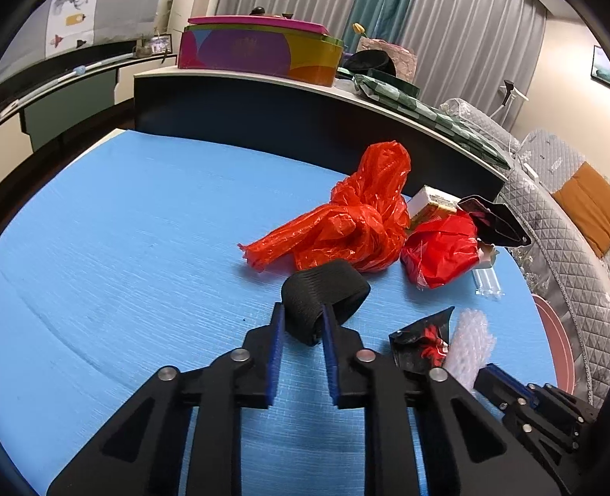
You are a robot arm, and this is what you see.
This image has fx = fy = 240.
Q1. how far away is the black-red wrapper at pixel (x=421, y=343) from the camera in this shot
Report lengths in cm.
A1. Estimated at 12.9 cm.

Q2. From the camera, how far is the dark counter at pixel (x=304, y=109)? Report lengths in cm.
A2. Estimated at 25.5 cm.

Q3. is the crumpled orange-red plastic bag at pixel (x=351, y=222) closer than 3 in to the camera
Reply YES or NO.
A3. NO

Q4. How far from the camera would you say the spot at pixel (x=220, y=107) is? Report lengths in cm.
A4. Close to 26.2 cm.

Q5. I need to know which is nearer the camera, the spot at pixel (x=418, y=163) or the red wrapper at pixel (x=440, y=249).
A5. The red wrapper at pixel (x=440, y=249) is nearer the lens.

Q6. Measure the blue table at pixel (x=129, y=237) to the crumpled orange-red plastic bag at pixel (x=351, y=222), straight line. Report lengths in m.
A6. Estimated: 0.172 m.

